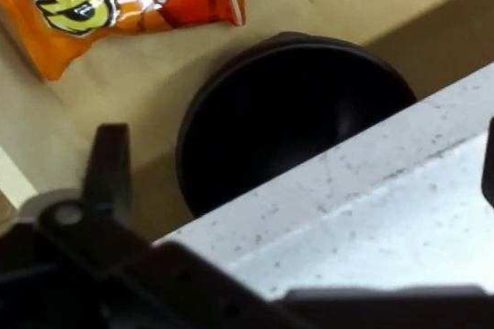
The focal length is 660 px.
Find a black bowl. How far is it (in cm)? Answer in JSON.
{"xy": [282, 115], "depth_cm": 32.8}
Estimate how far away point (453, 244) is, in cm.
23.1
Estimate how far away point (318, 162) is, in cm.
24.6
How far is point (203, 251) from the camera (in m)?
0.240
